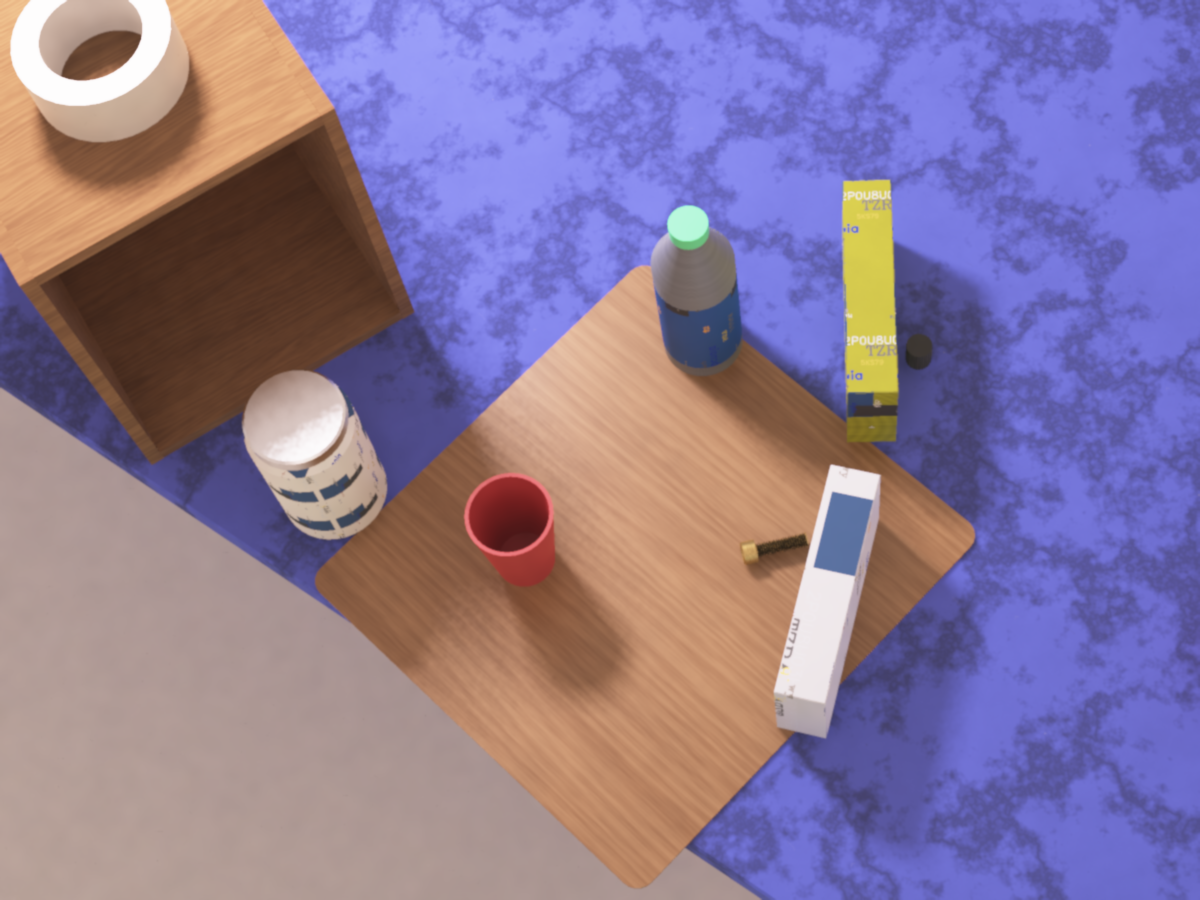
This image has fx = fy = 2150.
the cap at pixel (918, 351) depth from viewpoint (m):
1.72
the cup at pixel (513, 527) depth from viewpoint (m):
1.70
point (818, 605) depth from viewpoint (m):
1.57
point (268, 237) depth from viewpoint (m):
1.84
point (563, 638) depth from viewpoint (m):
1.68
